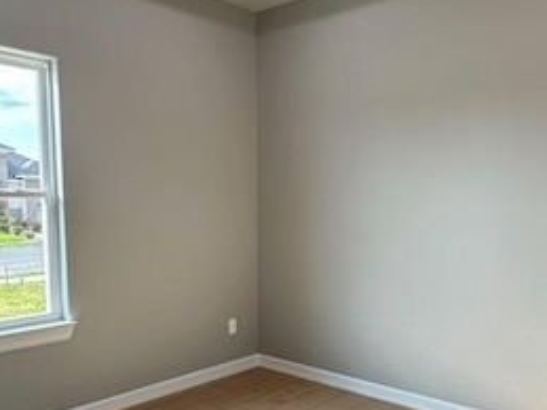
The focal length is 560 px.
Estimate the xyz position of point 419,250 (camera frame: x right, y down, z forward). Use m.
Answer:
(0.90, 0.30, 3.39)

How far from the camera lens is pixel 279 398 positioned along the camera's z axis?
359 cm

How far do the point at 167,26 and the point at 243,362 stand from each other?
2443mm

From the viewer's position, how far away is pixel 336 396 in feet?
11.9

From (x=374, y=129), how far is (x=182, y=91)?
1.29m

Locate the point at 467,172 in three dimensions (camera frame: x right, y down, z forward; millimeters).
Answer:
(1111, -167, 3192)

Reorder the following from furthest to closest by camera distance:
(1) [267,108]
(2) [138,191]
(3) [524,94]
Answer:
(1) [267,108] > (2) [138,191] > (3) [524,94]

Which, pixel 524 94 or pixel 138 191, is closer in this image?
pixel 524 94

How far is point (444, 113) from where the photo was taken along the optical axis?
10.8ft

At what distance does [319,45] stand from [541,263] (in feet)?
6.67

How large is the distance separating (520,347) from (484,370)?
258 mm

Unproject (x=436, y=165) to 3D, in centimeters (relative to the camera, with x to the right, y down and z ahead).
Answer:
(97, -21, 333)

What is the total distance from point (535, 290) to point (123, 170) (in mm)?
2473

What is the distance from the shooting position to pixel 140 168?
3571mm

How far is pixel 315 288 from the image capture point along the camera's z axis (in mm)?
3951

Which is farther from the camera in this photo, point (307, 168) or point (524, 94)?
point (307, 168)

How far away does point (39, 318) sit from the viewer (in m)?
3.14

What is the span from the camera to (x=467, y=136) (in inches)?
126

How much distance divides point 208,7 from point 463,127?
1921mm

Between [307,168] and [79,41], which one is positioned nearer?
[79,41]

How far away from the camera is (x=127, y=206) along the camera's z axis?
3.50 m

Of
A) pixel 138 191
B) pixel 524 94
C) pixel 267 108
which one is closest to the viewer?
pixel 524 94

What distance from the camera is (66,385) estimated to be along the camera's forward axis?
3161 millimetres
